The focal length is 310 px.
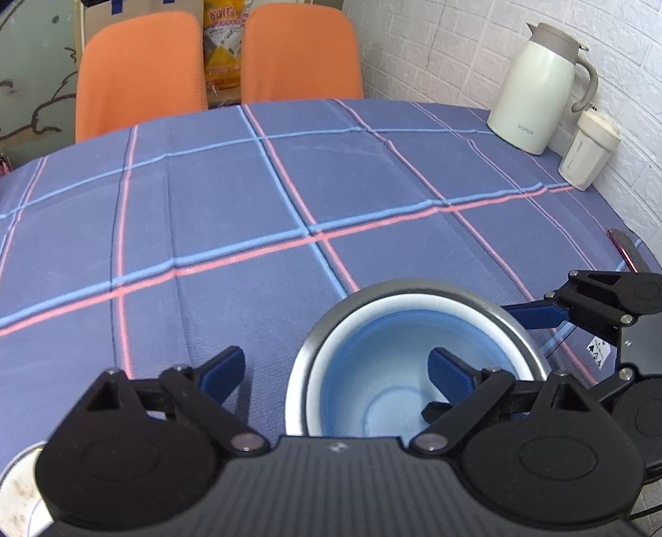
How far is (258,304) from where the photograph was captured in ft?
0.635

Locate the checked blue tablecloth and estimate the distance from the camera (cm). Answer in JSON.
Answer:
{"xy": [205, 206], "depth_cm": 24.5}

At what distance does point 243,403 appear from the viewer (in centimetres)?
15.1

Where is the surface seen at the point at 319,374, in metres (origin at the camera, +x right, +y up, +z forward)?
(-0.004, -0.040, 0.114)

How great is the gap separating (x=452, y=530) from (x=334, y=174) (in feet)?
0.981

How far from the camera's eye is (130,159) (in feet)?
0.915

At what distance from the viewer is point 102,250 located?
0.653 feet

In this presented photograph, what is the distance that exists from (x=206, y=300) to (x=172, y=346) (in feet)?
0.125

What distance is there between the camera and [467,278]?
0.235 metres

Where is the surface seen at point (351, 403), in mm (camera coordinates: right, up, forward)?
(9, -61, 133)

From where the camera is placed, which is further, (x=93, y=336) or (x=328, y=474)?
(x=93, y=336)

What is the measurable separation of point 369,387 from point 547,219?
1.111 ft

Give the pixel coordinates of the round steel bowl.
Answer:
(520, 328)

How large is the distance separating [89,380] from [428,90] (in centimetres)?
96.8

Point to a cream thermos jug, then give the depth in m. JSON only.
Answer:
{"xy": [537, 89], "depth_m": 0.385}

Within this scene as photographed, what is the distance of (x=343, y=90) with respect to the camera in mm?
827

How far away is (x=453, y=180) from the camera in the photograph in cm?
33.5

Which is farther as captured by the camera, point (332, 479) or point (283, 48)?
point (283, 48)

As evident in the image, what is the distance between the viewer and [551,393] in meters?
0.067

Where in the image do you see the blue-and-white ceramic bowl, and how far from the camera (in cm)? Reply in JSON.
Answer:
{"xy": [399, 374], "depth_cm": 14.6}

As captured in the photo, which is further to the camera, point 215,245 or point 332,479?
point 215,245
